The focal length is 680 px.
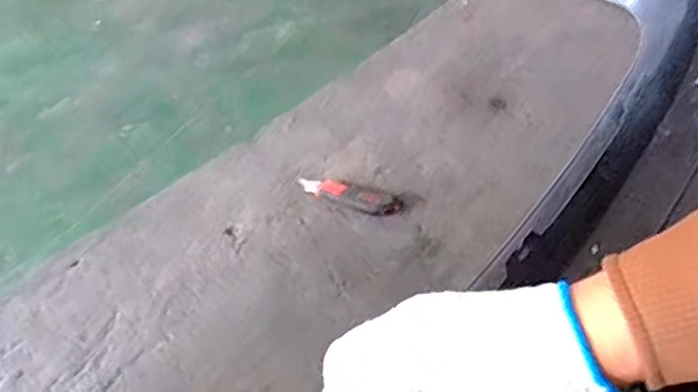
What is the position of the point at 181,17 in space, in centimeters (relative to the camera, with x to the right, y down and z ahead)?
(-33.9, -36.0, 136.9)

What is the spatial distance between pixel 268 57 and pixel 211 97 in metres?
0.137

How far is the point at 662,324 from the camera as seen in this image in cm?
28.1

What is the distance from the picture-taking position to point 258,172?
1.058 m

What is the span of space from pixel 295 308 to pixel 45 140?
1.863 ft

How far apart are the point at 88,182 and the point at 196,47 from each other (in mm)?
362

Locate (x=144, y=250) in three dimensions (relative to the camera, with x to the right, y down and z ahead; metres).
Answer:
(-0.292, 0.078, 0.968)

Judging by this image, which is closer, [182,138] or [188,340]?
[188,340]

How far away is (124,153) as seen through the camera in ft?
3.689

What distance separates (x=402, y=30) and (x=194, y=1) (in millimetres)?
444

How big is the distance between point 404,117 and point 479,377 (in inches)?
33.40

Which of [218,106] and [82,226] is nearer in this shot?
[82,226]

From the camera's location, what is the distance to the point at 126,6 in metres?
1.364

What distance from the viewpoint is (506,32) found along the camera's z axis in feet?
4.219

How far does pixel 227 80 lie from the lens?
48.21 inches

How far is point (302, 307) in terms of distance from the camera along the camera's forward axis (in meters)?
0.894

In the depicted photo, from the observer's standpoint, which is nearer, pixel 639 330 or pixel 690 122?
pixel 639 330

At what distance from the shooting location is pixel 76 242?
0.988 meters

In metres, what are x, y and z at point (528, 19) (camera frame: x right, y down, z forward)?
(0.340, -0.336, 1.286)

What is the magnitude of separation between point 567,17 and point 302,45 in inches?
19.75

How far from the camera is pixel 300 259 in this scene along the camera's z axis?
951mm

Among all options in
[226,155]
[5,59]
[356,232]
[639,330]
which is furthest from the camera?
[5,59]

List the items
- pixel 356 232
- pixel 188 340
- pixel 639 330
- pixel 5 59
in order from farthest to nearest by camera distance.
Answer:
1. pixel 5 59
2. pixel 356 232
3. pixel 188 340
4. pixel 639 330
